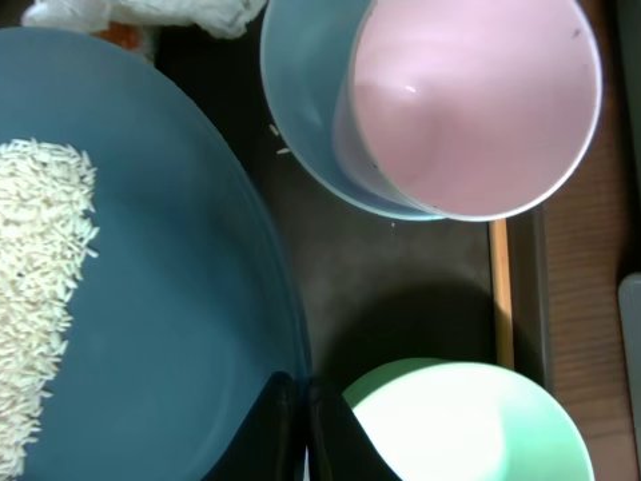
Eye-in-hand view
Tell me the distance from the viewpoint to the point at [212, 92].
200 mm

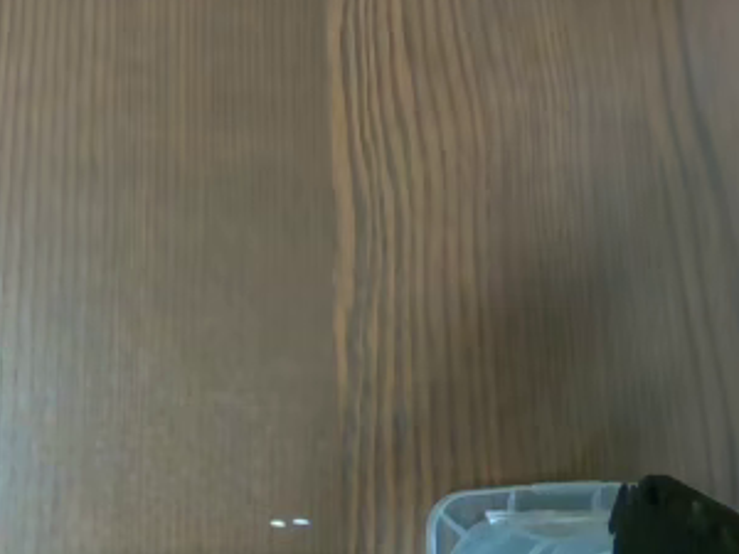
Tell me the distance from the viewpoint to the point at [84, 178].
352 mm

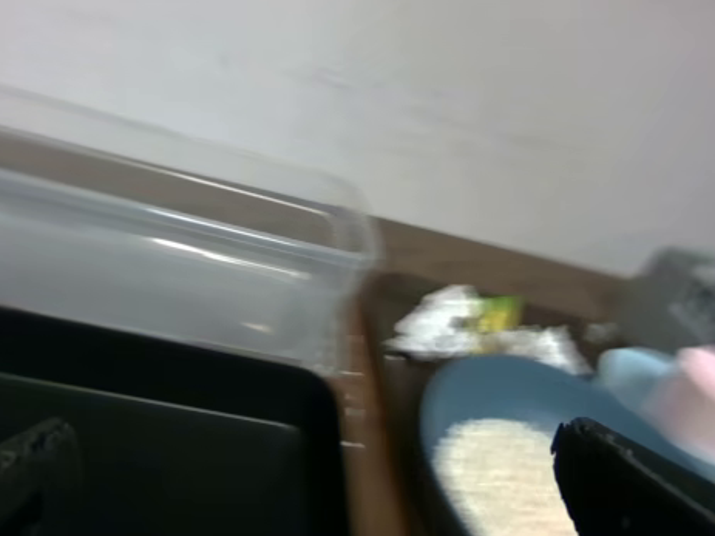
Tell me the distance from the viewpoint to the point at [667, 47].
614 mm

